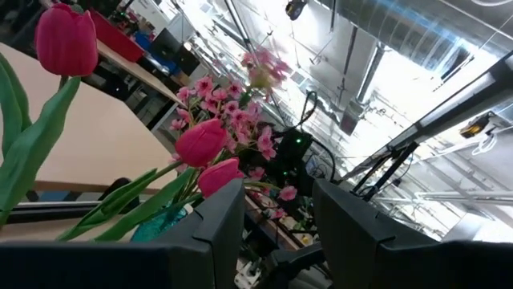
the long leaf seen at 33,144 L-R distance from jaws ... 0.164 m to the left
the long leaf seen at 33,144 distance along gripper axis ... 0.068 m
